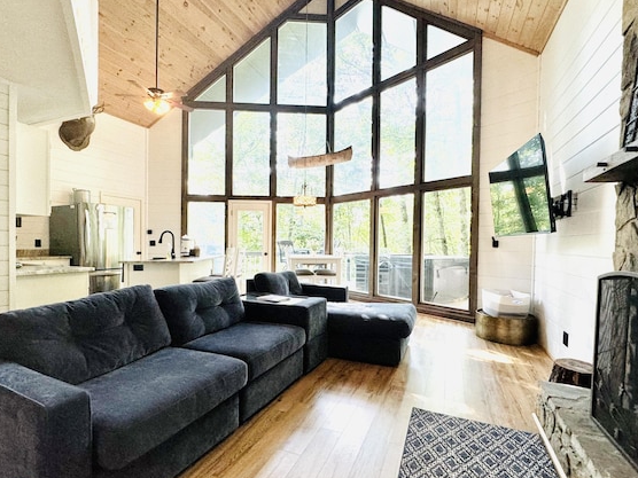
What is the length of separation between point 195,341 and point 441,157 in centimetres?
443

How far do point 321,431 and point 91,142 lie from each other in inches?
240

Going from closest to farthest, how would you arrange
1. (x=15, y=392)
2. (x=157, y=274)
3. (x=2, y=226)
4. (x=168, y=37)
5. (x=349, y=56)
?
1. (x=15, y=392)
2. (x=2, y=226)
3. (x=157, y=274)
4. (x=168, y=37)
5. (x=349, y=56)

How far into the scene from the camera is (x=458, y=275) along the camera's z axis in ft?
16.3

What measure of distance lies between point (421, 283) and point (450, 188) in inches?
62.6

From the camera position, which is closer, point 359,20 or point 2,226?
point 2,226

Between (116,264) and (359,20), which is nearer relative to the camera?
(116,264)

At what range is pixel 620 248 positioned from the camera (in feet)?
6.16

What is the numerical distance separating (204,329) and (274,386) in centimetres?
69

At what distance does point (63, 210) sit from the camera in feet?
16.5

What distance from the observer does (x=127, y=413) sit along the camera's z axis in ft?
4.78

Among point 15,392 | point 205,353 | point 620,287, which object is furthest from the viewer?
point 205,353

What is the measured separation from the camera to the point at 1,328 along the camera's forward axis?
161cm

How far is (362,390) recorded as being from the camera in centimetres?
271

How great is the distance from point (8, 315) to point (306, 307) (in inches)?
76.1

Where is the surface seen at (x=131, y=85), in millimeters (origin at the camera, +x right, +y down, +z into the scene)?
(-3242, -2667, 5802)

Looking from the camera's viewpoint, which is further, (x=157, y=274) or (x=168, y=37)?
(x=168, y=37)

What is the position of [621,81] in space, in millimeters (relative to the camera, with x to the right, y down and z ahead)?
(1790, -931, 1929)

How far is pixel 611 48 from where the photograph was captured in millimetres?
2327

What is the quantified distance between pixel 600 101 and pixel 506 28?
7.95 ft

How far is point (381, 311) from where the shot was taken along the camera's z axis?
339 cm

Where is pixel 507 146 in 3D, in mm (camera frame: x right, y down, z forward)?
(2574, -1269, 4485)

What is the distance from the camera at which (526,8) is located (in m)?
3.72
